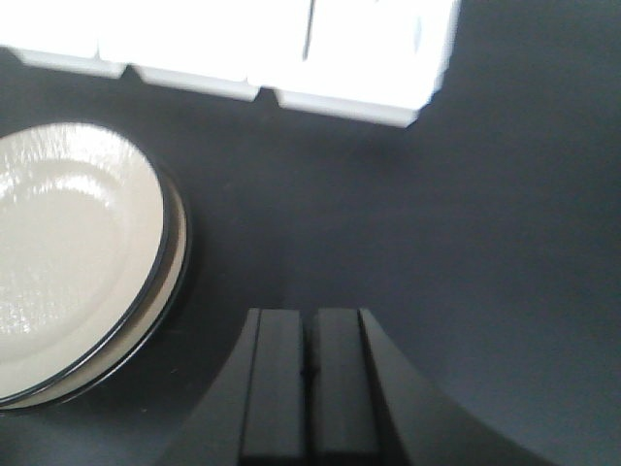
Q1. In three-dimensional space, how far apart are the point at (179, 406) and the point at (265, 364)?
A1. Roughly 0.297 m.

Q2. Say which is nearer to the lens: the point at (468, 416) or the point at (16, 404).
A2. The point at (468, 416), by the look of it.

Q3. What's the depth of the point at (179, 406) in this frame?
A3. Its depth is about 0.357 m.

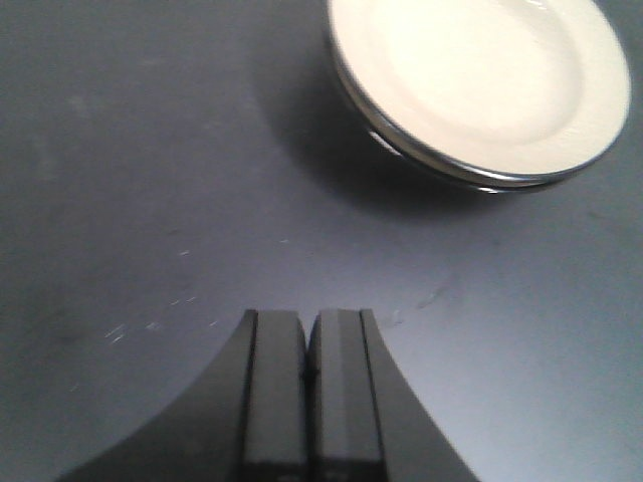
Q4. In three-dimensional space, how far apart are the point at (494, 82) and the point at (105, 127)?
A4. Roughly 0.283 m.

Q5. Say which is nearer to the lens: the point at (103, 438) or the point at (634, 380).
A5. The point at (103, 438), by the look of it.

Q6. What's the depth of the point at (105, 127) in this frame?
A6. Its depth is about 0.350 m.

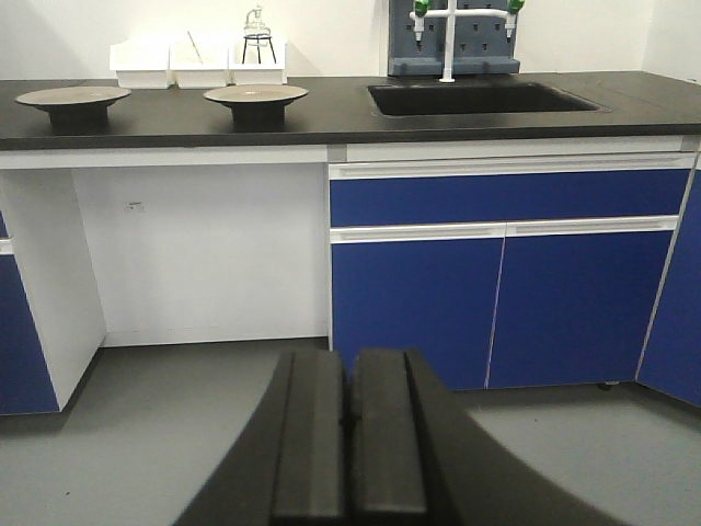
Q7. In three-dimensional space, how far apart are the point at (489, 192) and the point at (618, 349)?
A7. Roughly 0.547 m.

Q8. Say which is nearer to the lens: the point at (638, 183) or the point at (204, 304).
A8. The point at (638, 183), by the look of it.

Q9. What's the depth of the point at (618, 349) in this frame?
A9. Its depth is about 1.343 m.

